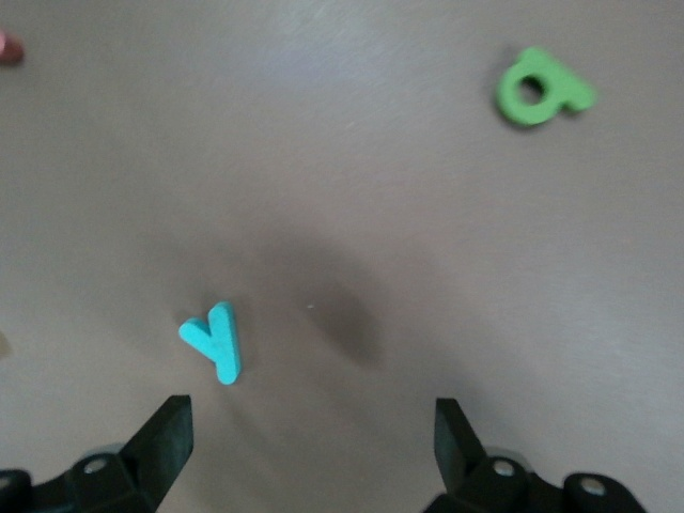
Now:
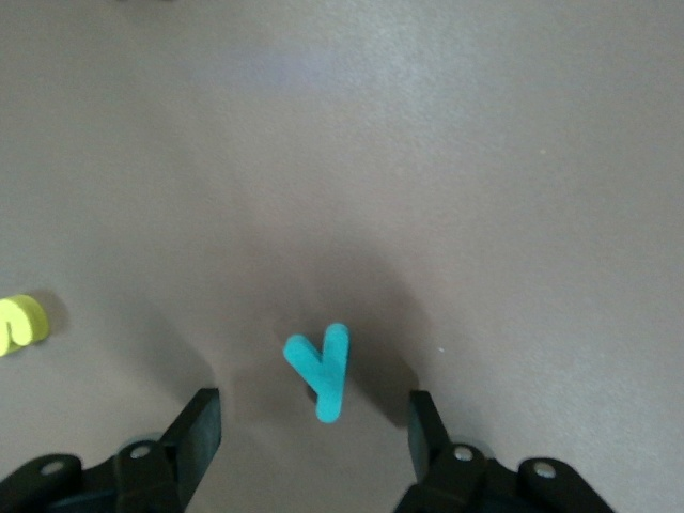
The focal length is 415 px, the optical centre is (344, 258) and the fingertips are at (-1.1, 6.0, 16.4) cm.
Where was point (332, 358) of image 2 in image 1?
[218, 331]
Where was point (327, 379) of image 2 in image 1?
[219, 349]
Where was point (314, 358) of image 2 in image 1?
[205, 333]
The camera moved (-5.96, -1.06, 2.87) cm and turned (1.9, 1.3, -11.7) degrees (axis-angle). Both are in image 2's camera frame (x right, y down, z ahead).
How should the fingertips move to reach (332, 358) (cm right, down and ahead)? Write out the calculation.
Match in image 1: (218, 331)
Lens distortion: small
With the camera's turn undone = (218, 331) rotated by (-1.9, -1.3, 11.7) degrees = (193, 317)
Shift in x = 193 - 332 = -139 px
Pixels from centre = 193 - 344 = -151 px
Depth = (focal length * move right - pixels from centre * move ahead) / shift = (415 * (-5.96) - (-151) * 2.87) / (-139) = (-2473.4 - (-433.37)) / (-139) = -2040.03 / (-139) = 14.7 cm
Right of the camera = (x - centre x) * depth / focal length = (332 - 344) * 14.7 / 415 = -0.4 cm
Down from the camera = (y - centre y) * depth / focal length = (358 - 258) * 14.7 / 415 = 3.5 cm
Offset = (right, down, depth) - fingertips = (-0.4, 3.5, 14.7) - (-1.1, 6.0, 16.4) = (0.7, -2.5, -1.7) cm
Between the fingers? no
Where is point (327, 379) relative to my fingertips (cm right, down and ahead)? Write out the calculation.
Match in image 1: (219, 349)
Lens distortion: small
With the camera's turn undone = (219, 349) rotated by (-1.9, -1.3, 11.7) degrees = (190, 335)
Shift in x = 190 - 327 = -137 px
Pixels from centre = 190 - 344 = -154 px
Depth = (focal length * move right - pixels from centre * move ahead) / shift = (415 * (-5.96) - (-154) * 2.87) / (-137) = (-2473.4 - (-441.98)) / (-137) = -2031.42 / (-137) = 14.8 cm
Right of the camera = (x - centre x) * depth / focal length = (327 - 344) * 14.8 / 415 = -0.6 cm
Down from the camera = (y - centre y) * depth / focal length = (379 - 258) * 14.8 / 415 = 4.3 cm
Offset = (right, down, depth) - fingertips = (-0.6, 4.3, 14.8) - (-1.1, 6.0, 16.4) = (0.5, -1.7, -1.6) cm
Between the fingers? maybe
